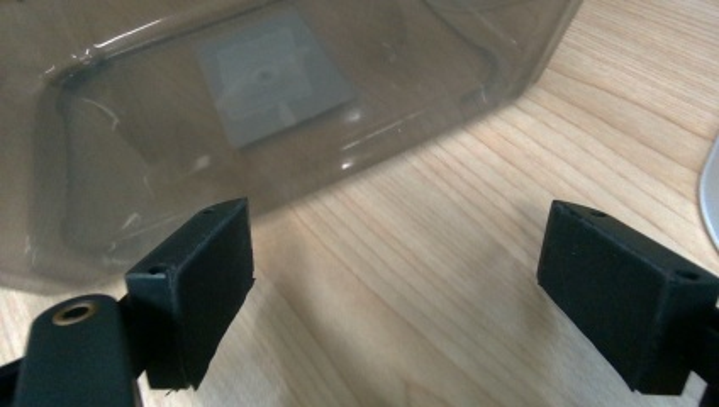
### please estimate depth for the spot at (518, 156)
5.0in

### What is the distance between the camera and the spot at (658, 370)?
2.4in

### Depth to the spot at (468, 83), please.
5.6in

